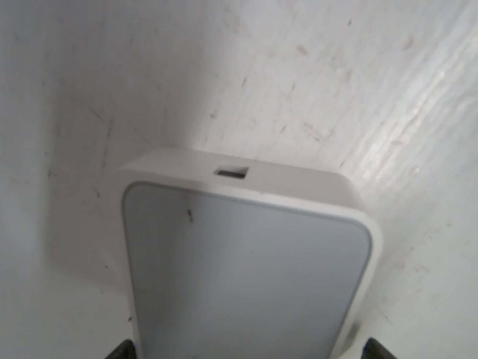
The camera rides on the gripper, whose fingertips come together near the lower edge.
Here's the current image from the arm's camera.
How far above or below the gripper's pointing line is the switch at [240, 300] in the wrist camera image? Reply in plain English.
In the tool frame, the switch at [240, 300]'s up/down displacement from the approach line is 3.3 centimetres up.

